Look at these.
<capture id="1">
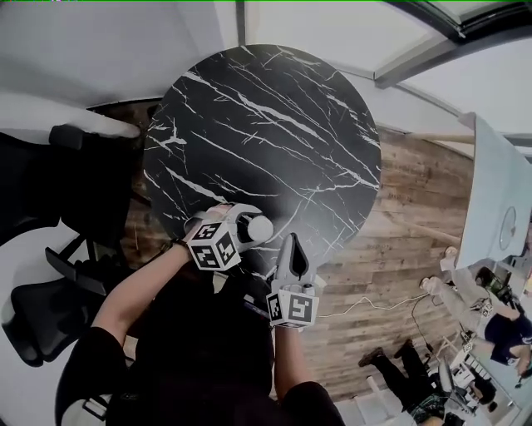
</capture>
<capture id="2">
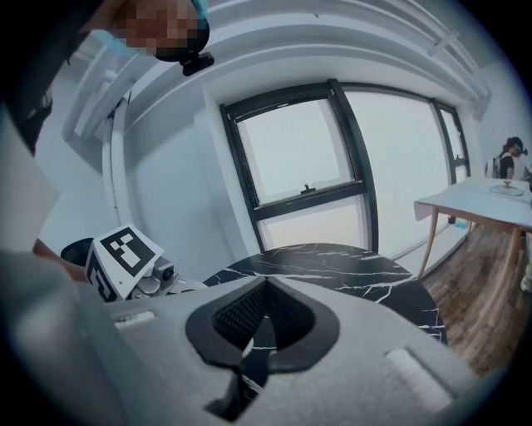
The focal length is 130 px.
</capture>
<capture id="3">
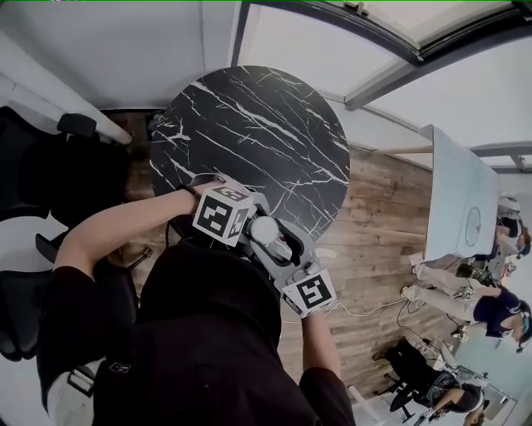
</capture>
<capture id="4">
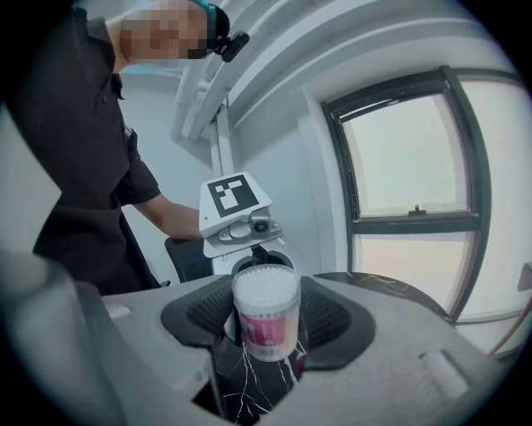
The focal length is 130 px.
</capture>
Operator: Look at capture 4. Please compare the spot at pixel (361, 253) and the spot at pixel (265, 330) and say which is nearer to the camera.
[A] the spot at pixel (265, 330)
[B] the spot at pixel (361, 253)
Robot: A
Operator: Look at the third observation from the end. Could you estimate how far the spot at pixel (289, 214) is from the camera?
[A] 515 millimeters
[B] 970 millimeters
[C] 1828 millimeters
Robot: B
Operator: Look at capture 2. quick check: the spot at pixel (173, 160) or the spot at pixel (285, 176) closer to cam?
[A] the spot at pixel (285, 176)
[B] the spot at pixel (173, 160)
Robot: B
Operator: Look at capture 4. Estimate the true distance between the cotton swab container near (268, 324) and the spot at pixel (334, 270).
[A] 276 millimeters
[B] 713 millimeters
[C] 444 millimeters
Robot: B
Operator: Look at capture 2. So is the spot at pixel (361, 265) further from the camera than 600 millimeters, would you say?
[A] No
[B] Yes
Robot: A
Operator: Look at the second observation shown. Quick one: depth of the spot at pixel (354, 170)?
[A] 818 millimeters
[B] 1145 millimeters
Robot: A
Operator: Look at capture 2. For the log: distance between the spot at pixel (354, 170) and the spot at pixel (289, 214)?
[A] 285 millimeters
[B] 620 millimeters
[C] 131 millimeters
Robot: B
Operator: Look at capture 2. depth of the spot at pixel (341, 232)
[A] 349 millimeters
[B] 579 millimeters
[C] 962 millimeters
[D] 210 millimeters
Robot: C
